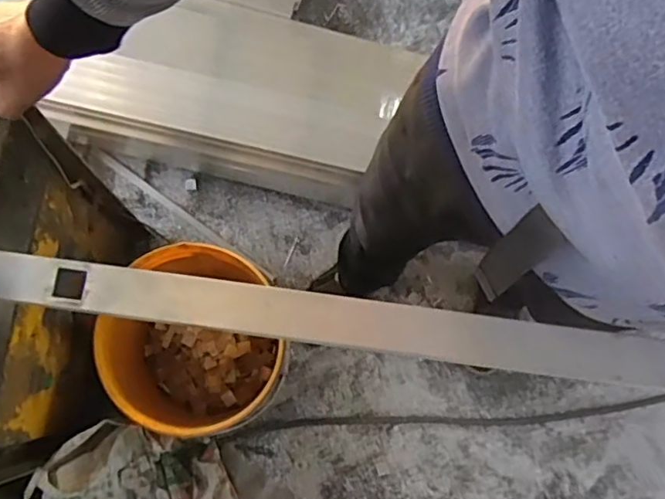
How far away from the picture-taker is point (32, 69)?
467mm

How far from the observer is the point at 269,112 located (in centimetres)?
110.3

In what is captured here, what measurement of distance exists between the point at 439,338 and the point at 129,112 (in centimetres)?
76.8

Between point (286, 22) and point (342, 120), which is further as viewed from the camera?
point (286, 22)

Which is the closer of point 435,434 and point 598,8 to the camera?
point 598,8

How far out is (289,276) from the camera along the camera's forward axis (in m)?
1.28

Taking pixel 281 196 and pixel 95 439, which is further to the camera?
pixel 281 196

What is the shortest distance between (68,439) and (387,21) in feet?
3.70

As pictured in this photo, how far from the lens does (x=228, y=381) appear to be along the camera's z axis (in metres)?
1.14

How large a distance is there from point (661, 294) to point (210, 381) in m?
0.93

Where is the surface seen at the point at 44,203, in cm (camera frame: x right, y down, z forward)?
(-39.8, -6.4, 79.6)

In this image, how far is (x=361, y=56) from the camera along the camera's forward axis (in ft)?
4.31

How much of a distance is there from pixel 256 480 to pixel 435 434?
0.38 metres

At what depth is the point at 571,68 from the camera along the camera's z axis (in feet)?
1.12

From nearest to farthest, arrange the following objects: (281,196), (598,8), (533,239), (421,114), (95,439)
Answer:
(598,8) → (533,239) → (421,114) → (95,439) → (281,196)

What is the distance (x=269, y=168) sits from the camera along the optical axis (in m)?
1.15

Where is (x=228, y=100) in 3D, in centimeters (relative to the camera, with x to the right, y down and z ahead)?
(-19.5, -27.8, 109.5)

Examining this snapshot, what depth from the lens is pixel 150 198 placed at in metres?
1.29

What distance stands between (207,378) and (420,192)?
0.68 m

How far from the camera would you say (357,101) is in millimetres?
1198

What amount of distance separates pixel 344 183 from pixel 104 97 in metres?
0.47

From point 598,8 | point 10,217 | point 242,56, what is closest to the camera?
point 598,8

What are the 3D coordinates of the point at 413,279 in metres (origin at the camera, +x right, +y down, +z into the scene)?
(0.173, 0.064, 1.297)
